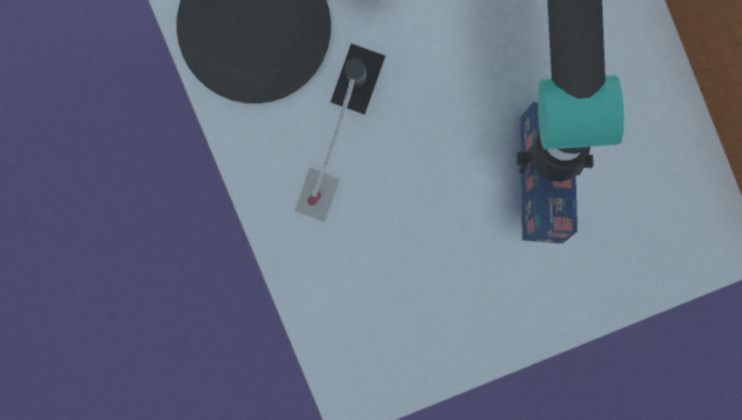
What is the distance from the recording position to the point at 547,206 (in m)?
2.20

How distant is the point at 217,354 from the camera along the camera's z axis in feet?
10.24

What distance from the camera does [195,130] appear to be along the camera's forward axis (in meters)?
3.09

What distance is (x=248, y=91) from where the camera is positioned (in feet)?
7.86

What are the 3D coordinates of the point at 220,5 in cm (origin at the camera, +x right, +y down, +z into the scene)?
(-25.9, -35.2, 239.8)

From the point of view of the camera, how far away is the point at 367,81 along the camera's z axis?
2.39 m

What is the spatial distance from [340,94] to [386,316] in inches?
15.56

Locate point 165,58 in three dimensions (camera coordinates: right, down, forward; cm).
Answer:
(-45.5, -33.6, 308.2)

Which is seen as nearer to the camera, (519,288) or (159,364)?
(519,288)

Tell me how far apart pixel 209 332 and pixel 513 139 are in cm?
101.1

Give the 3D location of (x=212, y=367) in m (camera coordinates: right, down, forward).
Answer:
(-0.356, 0.355, 3.124)

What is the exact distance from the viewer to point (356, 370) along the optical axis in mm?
2439

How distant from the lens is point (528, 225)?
222.1cm

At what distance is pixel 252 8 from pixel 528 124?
0.52 m

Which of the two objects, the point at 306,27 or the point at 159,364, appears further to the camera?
the point at 159,364

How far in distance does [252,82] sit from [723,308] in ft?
4.27

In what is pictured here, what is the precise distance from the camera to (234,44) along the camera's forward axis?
2402 millimetres

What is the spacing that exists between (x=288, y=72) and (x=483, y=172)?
14.97 inches

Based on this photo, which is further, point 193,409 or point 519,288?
point 193,409

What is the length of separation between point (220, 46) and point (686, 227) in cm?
86.7

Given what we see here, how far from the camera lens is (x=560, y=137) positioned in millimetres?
1975
